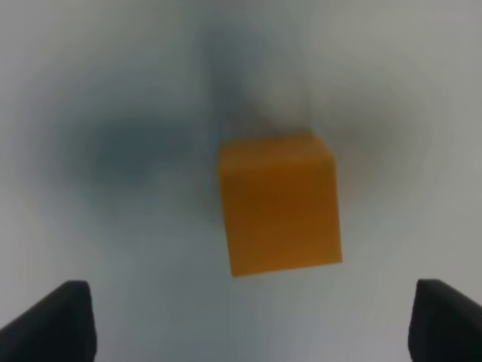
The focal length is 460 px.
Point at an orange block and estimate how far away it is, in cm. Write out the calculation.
Position in the image: (280, 197)
Endpoints: (224, 211), (336, 196)
Size in the image = sqrt((336 - 224)**2 + (211 - 196)**2) = 113 px
Real size ~ 3.9 cm
Distance = focal length * real size / size in the image = 460 * 3.9 / 113 = 15.9 cm
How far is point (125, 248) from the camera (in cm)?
21.0
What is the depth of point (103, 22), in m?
0.179
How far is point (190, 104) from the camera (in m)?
0.191
